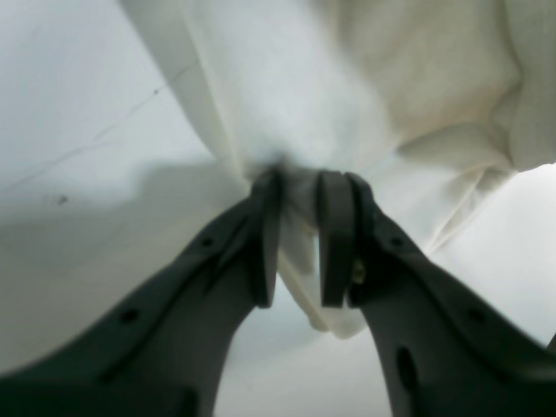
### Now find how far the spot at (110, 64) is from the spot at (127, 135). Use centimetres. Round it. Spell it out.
two centimetres

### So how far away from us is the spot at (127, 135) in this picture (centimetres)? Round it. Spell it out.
ten centimetres

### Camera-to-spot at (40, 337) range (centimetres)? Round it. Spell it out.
ten centimetres

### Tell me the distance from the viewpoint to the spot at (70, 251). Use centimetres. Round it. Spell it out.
ten centimetres

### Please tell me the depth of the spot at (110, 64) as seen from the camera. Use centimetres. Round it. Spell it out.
ten centimetres

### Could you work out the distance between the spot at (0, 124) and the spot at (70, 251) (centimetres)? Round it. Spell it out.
four centimetres

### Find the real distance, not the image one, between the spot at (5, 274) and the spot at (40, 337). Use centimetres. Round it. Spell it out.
two centimetres

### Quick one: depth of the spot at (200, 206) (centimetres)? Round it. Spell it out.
eleven centimetres

